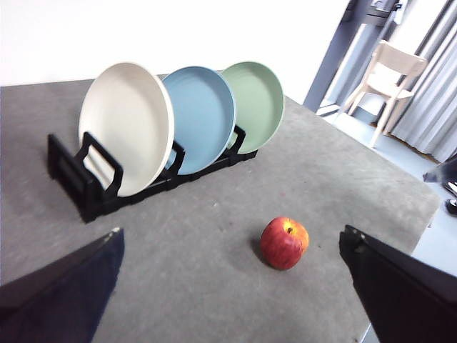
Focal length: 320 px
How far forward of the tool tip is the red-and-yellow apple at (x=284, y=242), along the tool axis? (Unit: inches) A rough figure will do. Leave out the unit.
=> 12
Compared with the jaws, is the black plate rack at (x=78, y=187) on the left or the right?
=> left
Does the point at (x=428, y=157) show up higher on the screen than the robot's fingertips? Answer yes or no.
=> Yes
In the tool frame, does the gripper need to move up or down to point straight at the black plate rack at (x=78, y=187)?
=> down
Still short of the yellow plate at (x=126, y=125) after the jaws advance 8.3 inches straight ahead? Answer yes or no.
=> Yes
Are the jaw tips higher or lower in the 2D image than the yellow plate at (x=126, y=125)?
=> Lower
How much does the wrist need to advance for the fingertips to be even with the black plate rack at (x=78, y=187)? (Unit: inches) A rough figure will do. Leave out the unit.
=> 12
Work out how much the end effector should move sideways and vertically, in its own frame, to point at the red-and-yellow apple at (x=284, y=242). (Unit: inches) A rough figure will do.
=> 3 to the right and 8 down
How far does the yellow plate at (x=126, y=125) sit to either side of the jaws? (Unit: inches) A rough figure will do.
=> 7 to the left
